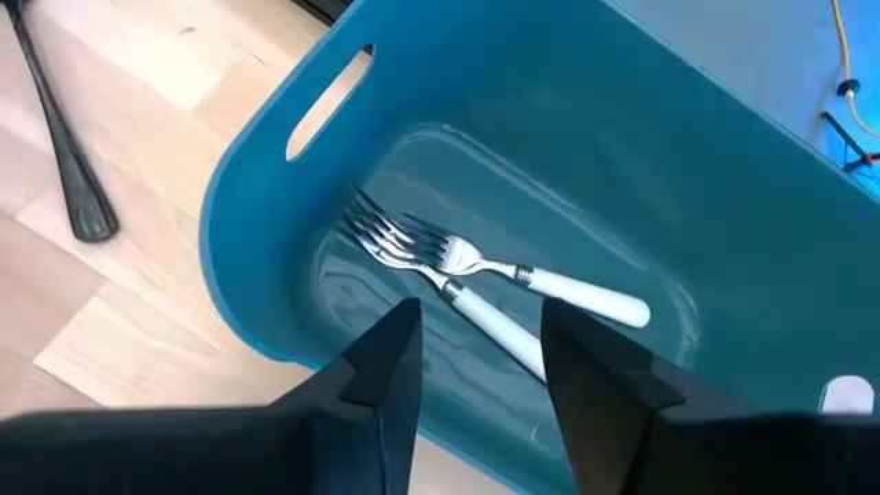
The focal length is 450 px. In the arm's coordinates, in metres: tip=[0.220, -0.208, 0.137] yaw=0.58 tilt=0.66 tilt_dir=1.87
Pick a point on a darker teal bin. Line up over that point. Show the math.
Darker teal bin: pixel (261, 179)
Where the gripper would land: (399, 352)
Gap right in the image ≈ -0.063 m
Gap up in the image ≈ 0.055 m
Image right, in the arm's axes = (cos(yaw), sin(yaw)) = (cos(0.58), sin(0.58)) = (0.836, 0.548)
Image up, in the arm's axes = (-sin(yaw), cos(yaw)) = (-0.548, 0.836)
Move = gap right * image right + gap up * image up = -0.063 * (0.836, 0.548) + 0.055 * (-0.548, 0.836) = (-0.083, 0.011) m
New position = tip + move = (0.220, -0.208) + (-0.083, 0.011) = (0.137, -0.197) m
Length of the move = sqrt((-0.083)^2 + 0.011^2) = 0.084 m
Lined up before moving (within 0.02 m)? 0.084 >= 0.02, so no
